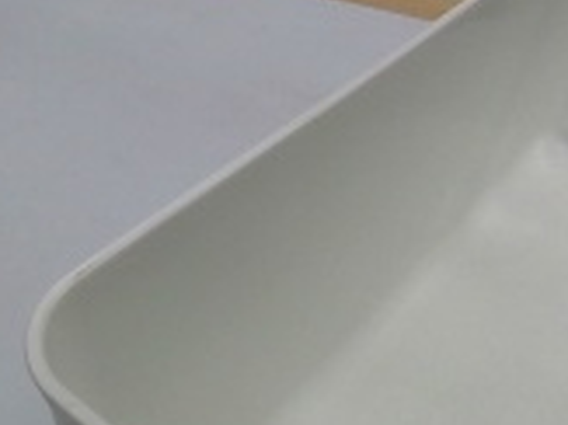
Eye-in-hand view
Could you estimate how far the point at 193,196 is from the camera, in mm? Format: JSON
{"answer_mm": 159}
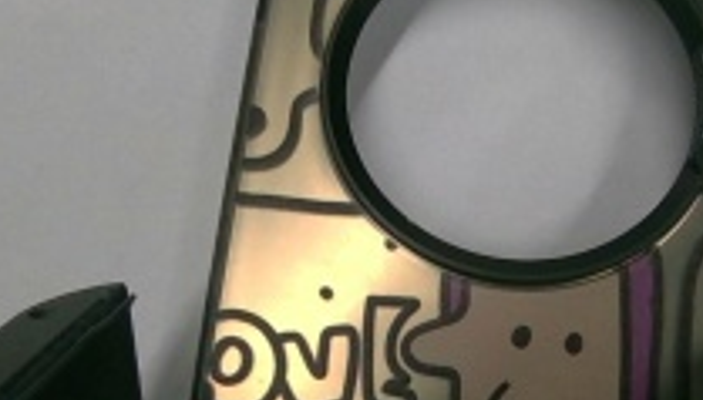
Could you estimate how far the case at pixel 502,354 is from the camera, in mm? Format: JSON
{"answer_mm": 96}
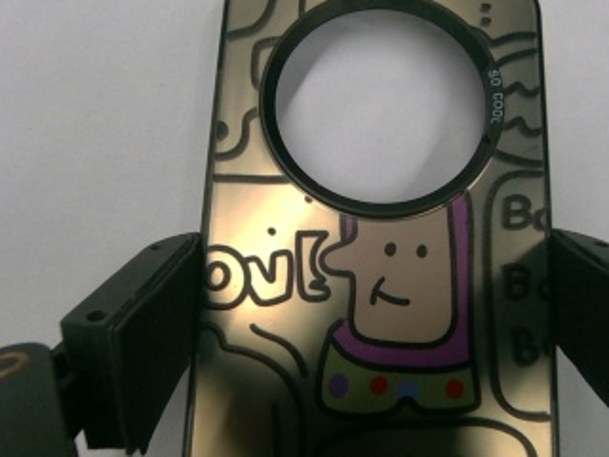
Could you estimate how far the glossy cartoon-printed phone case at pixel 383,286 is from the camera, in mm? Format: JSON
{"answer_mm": 82}
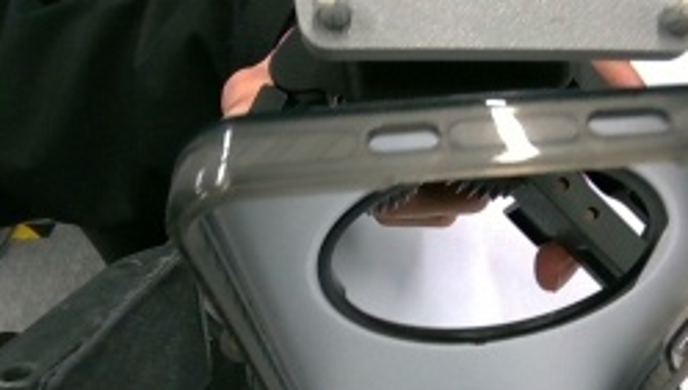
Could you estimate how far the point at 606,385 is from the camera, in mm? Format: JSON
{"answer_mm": 106}
